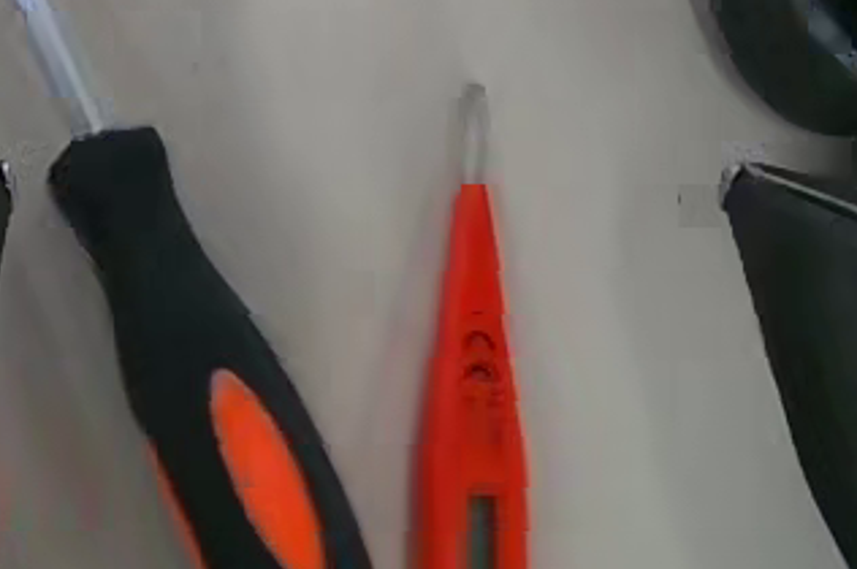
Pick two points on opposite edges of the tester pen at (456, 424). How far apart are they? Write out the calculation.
True span: about 1.7 cm
Endpoints: (416, 424), (522, 424)
Apparent span = 522 - 416 = 106 px
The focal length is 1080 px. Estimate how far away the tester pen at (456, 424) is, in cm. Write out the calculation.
Depth = focal length * true span / apparent span = 1080 * 1.7 / 106 = 17.3 cm
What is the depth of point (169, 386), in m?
0.160
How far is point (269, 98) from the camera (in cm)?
19.1
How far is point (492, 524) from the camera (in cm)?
17.1
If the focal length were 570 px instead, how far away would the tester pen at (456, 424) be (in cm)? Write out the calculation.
Depth = focal length * true span / apparent span = 570 * 1.7 / 106 = 9.1 cm
